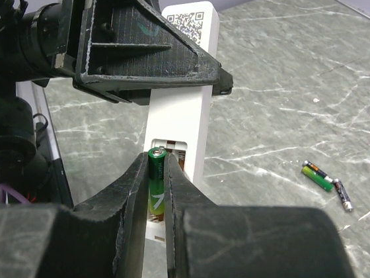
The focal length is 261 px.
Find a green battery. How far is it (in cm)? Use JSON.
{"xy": [156, 183], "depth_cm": 14.6}
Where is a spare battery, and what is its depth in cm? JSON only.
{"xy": [317, 176], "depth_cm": 35.9}
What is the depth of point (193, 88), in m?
0.158
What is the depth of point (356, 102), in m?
0.444
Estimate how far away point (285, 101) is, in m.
0.455
